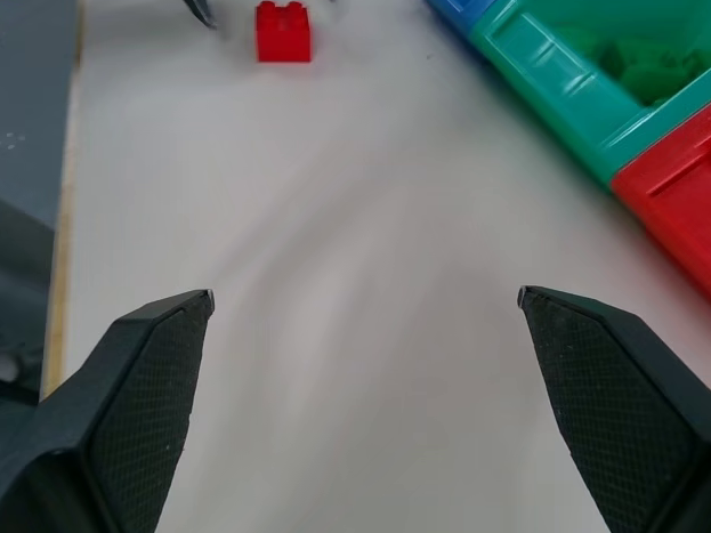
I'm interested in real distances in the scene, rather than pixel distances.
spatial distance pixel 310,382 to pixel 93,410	10.9 cm
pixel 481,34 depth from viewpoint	25.2 cm
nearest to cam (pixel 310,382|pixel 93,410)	pixel 93,410
